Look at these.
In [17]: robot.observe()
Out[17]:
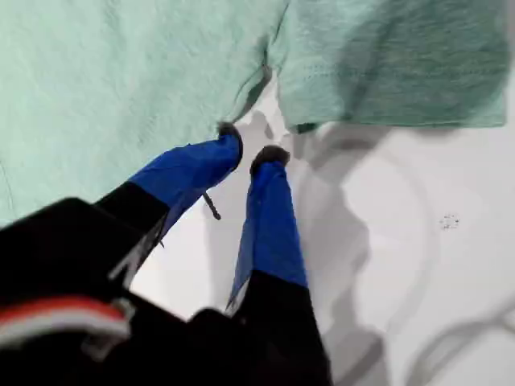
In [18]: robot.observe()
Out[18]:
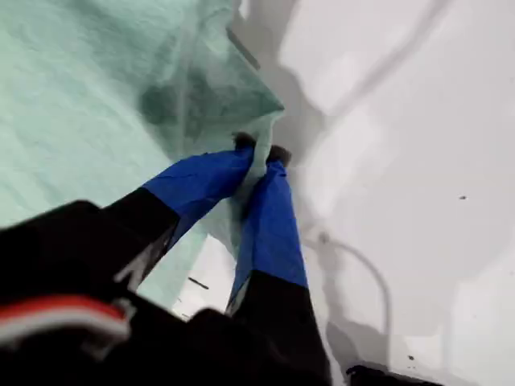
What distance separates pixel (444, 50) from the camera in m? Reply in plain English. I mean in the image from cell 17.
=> The distance between the lens and pixel (444, 50) is 0.139 meters.
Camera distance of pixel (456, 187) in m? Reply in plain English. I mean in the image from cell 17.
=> Measured from the camera, pixel (456, 187) is 0.145 meters away.
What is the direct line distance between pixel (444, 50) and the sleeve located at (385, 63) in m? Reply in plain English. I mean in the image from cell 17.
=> The actual distance between pixel (444, 50) and the sleeve located at (385, 63) is close to 0.019 meters.
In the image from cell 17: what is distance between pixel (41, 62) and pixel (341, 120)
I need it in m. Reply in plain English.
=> Pixel (41, 62) and pixel (341, 120) sit about 0.171 meters from each other.
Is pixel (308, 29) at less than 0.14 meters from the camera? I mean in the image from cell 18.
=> no
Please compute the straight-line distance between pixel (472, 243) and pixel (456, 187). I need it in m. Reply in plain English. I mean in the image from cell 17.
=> The distance from pixel (472, 243) to pixel (456, 187) is 0.022 meters.
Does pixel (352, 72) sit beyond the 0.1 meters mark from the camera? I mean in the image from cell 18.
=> yes
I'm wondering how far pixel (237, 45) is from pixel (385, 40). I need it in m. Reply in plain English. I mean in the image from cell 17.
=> As the crow flies, pixel (385, 40) to pixel (237, 45) is 0.061 meters.
